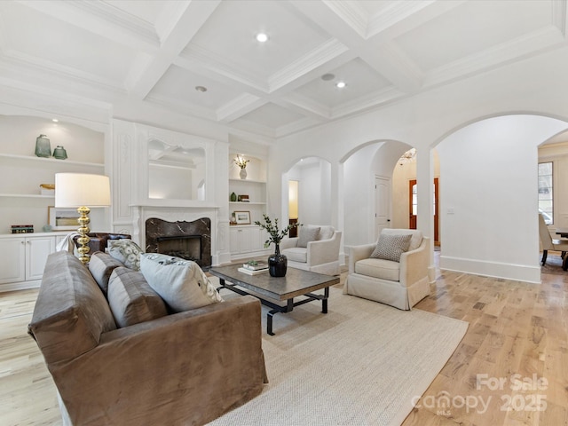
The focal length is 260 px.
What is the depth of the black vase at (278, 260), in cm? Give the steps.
Endpoints: (277, 243), (277, 277)
Physical span ~ 36.8 cm
Span in the image = 277 - 243 = 34 px
Distance = focal length * physical span / span in the image = 260 * 36.8 / 34 = 281.4 cm
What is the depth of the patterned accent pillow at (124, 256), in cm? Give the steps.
Endpoints: (108, 241), (139, 264)
Physical span ~ 32.1 cm
Span in the image = sqrt((139 - 108)**2 + (264 - 241)**2) = 39 px
Distance = focal length * physical span / span in the image = 260 * 32.1 / 39 = 214.0 cm
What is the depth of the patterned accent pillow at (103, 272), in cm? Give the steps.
Endpoints: (123, 265), (105, 296)
Physical span ~ 25.9 cm
Span in the image = sqrt((123 - 105)**2 + (296 - 265)**2) = 36 px
Distance = focal length * physical span / span in the image = 260 * 25.9 / 36 = 187.1 cm
